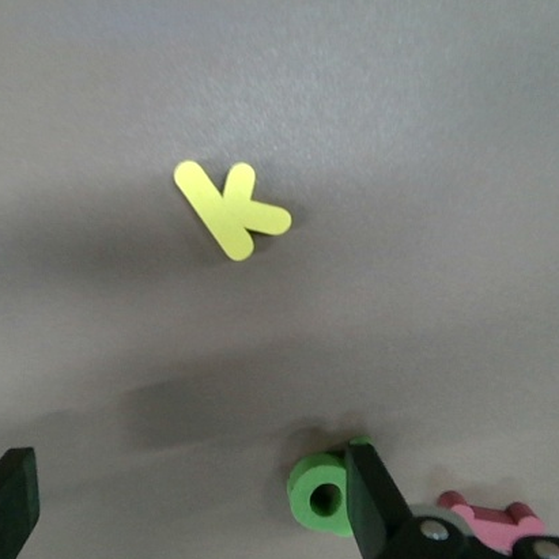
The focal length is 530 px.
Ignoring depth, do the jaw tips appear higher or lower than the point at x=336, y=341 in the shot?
lower

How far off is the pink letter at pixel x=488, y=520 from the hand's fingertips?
9.9 centimetres

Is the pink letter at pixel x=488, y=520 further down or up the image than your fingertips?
down

